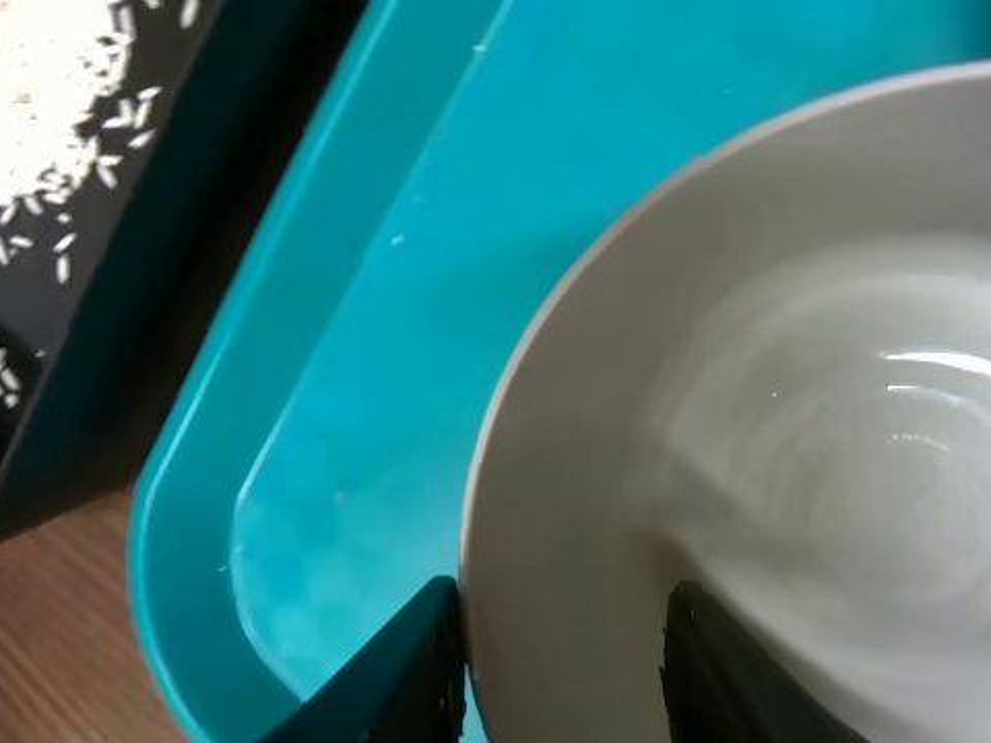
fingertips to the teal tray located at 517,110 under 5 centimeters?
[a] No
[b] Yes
a
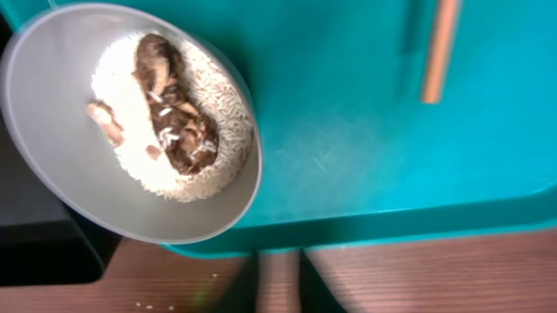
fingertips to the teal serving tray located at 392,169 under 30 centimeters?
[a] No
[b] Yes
b
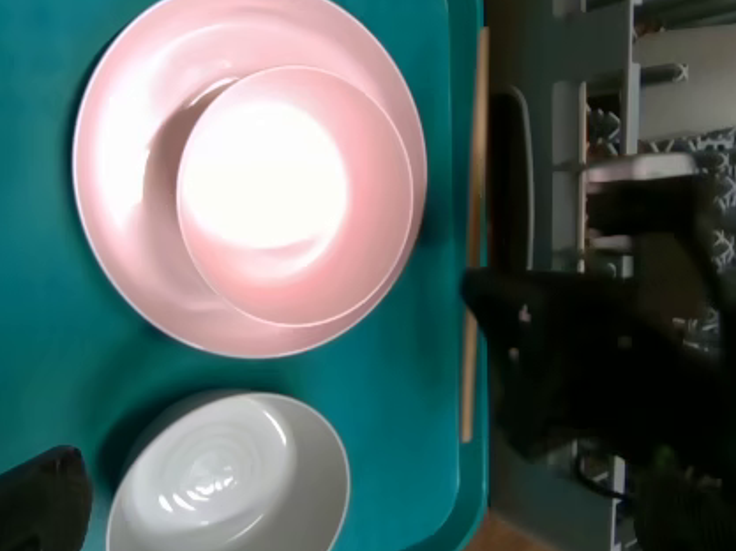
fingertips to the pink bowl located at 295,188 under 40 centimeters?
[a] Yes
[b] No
a
